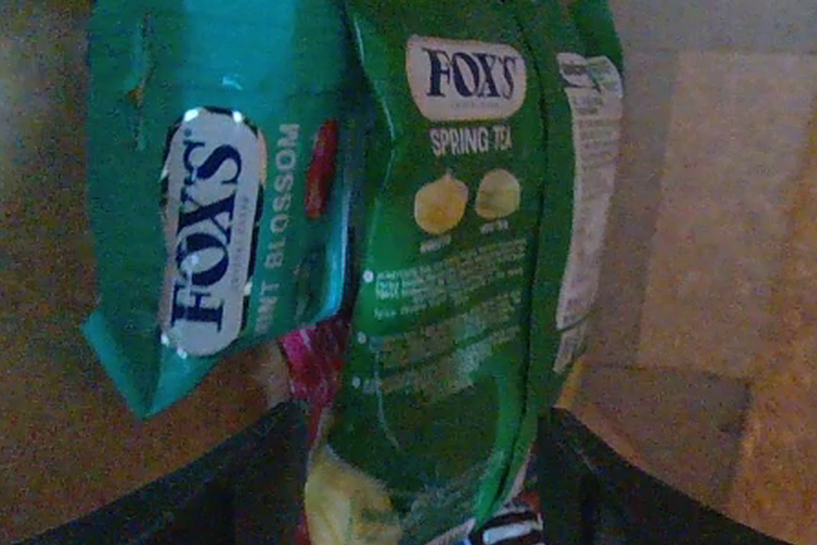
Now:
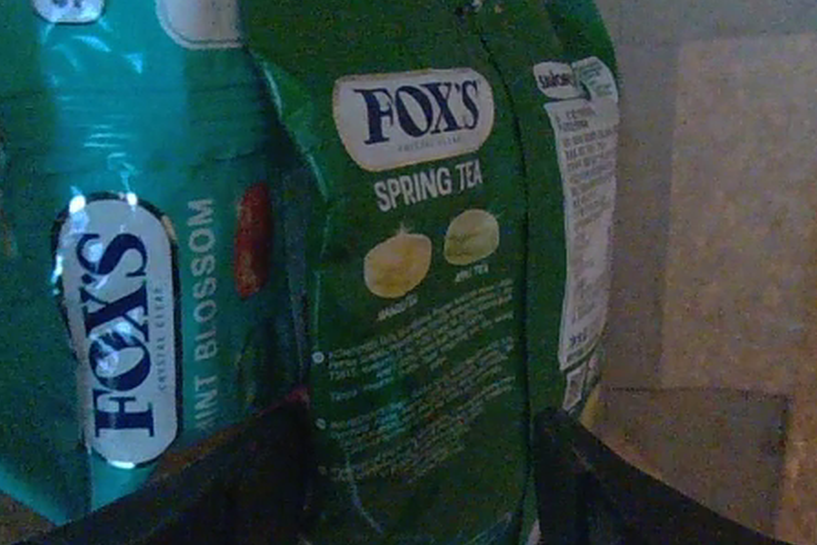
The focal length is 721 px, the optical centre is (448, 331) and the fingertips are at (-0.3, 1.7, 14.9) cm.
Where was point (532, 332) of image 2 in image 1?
[537, 290]
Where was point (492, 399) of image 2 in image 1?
[499, 345]
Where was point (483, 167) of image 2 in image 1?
[513, 134]
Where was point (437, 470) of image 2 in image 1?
[449, 400]
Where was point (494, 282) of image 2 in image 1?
[512, 239]
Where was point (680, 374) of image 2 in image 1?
[656, 353]
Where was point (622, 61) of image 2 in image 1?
[628, 62]
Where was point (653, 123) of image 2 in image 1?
[651, 121]
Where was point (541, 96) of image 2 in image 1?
[563, 80]
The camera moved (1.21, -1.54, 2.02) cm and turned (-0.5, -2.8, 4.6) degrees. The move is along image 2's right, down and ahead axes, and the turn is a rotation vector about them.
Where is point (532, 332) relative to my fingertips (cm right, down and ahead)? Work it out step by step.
Same point in image 1: (537, 290)
Lens distortion: small
Without the rotation = (537, 290) rotated by (0.5, 2.8, -4.6) degrees = (569, 275)
Parallax in y = 275 - 332 = -57 px
Pixels from centre = 275 - 331 = -56 px
Depth = (focal length * move down - pixels from centre * move ahead) / parallax = (721 * (-1.54) - (-56) * 2.02) / (-57) = (-1110.34 - (-113.12)) / (-57) = -997.22 / (-57) = 17.5 cm
Right of the camera = (x - centre x) * depth / focal length = (532 - 448) * 17.5 / 721 = 2.0 cm
Down from the camera = (y - centre y) * depth / focal length = (332 - 331) * 17.5 / 721 = 0.0 cm
From the fingertips = (right, down, depth) - fingertips = (2.0, 0.0, 17.5) - (-0.3, 1.7, 14.9) = (2.3, -1.7, 2.6) cm
Between the fingers? no
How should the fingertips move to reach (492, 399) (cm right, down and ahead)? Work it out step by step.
Same point in image 1: (499, 345)
Lens distortion: small
Without the rotation = (499, 345) rotated by (0.5, 2.8, -4.6) degrees = (535, 333)
Parallax in y = 333 - 399 = -66 px
Pixels from centre = 333 - 331 = 2 px
Depth = (focal length * move down - pixels from centre * move ahead) / parallax = (721 * (-1.54) - 2 * 2.02) / (-66) = (-1110.34 - 4.04) / (-66) = -1114.38 / (-66) = 16.9 cm
Right of the camera = (x - centre x) * depth / focal length = (492 - 448) * 16.9 / 721 = 1.0 cm
Down from the camera = (y - centre y) * depth / focal length = (399 - 331) * 16.9 / 721 = 1.6 cm
From the fingertips = (right, down, depth) - fingertips = (1.0, 1.6, 16.9) - (-0.3, 1.7, 14.9) = (1.3, -0.1, 2.0) cm
Between the fingers? maybe
